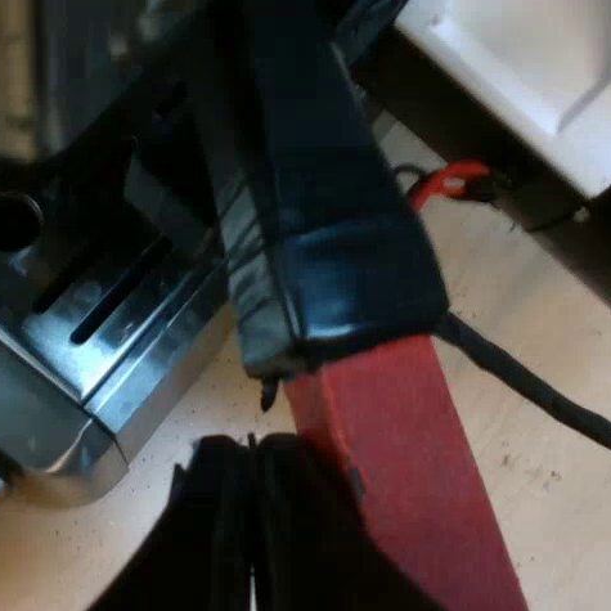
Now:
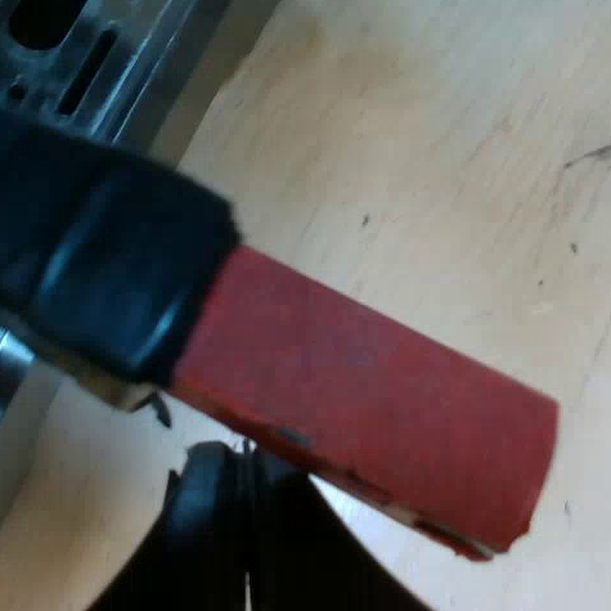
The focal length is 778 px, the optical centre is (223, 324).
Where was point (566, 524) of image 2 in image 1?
out of view
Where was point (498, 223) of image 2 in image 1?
out of view
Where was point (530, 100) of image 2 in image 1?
out of view
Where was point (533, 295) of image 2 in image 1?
out of view
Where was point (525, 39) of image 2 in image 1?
out of view
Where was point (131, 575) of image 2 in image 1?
on the gripper
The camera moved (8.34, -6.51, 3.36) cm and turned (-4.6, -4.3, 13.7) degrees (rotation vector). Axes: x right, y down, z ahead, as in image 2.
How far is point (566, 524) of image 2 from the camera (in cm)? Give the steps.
In image 1: out of view, so can't triangulate
Depth: about 29.0 cm
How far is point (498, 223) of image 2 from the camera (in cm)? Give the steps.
In image 1: out of view, so can't triangulate
Depth: about 31.7 cm
